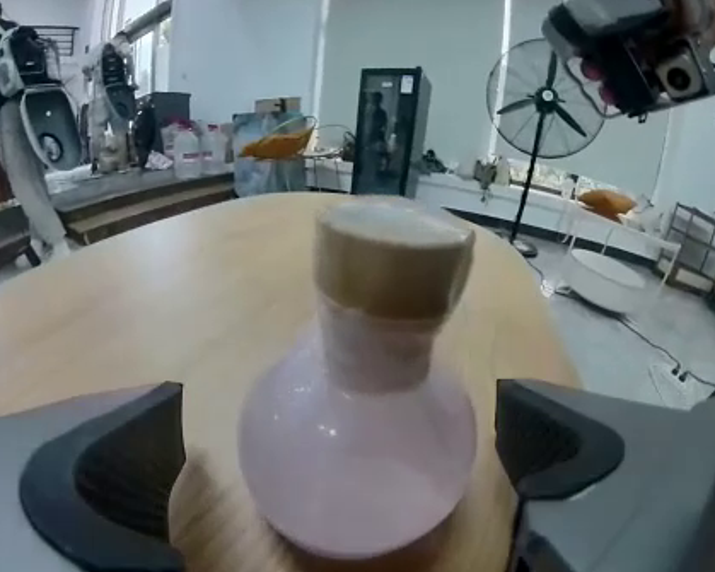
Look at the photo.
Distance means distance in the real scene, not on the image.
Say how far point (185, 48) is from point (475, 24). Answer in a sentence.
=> In the real scene, point (185, 48) and point (475, 24) are separated by 3.57 meters, point to point.
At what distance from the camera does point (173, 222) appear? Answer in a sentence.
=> From the viewpoint of this photo, point (173, 222) is 0.31 meters away.
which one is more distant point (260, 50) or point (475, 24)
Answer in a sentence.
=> Comparing point (260, 50) with point (475, 24), the object at greater depth is point (260, 50).
